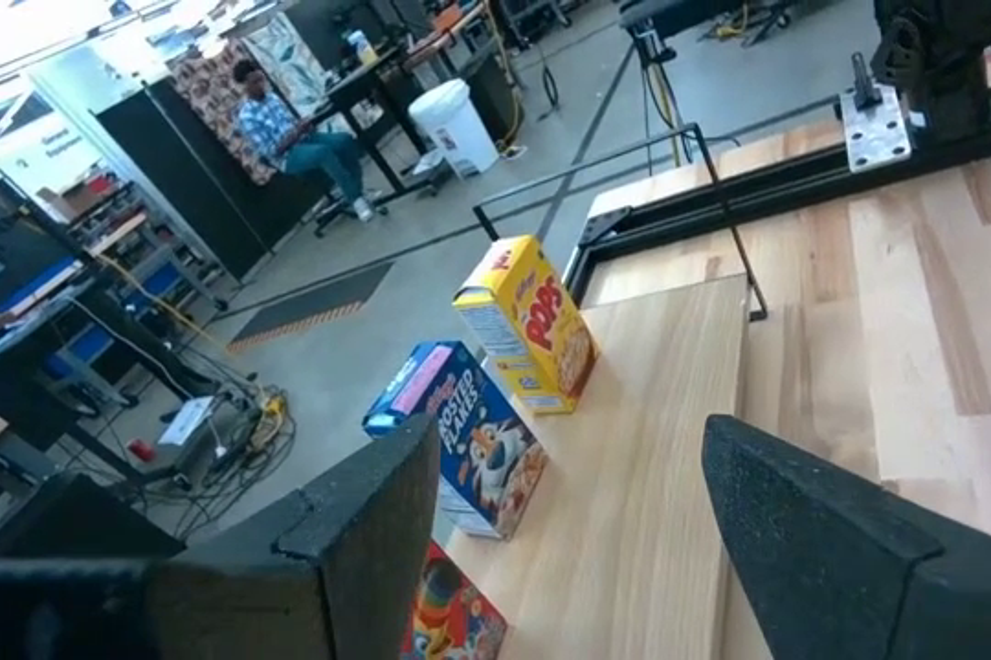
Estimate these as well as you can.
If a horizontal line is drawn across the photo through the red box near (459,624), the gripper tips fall above it.
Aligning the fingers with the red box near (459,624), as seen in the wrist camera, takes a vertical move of 7.6in down.
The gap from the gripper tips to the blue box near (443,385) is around 10.3in.
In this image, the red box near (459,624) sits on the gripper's left.
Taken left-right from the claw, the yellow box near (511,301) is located 0.7in to the left.
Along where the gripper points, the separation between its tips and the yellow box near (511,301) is 11.9in.
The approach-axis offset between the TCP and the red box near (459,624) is 5.7in.
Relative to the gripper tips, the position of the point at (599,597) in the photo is lower.
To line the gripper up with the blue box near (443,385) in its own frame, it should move 2.3in to the left and 3.9in down.
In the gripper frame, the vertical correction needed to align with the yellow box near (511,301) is 2.5in down.
